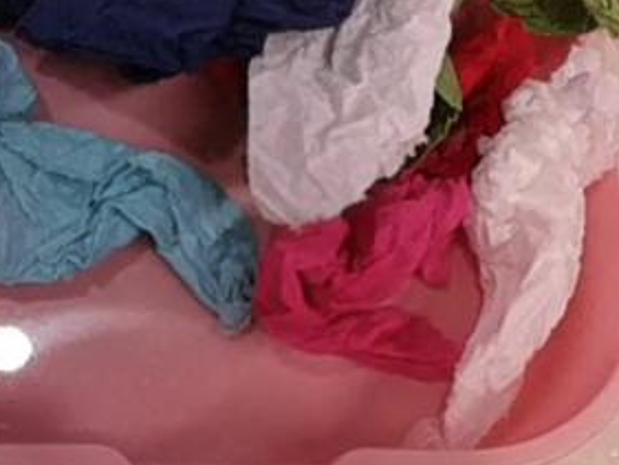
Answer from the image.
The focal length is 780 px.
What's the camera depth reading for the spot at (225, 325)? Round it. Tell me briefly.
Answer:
From where the picture was taken, the spot at (225, 325) is about 5 inches away.
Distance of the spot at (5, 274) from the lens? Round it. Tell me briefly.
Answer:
The distance between the lens and the spot at (5, 274) is 5 inches.
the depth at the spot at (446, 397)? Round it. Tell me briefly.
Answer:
In this image, the depth of the spot at (446, 397) is roughly 5 inches.
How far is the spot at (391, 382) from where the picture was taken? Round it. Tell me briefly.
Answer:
The depth of the spot at (391, 382) is 5 inches.
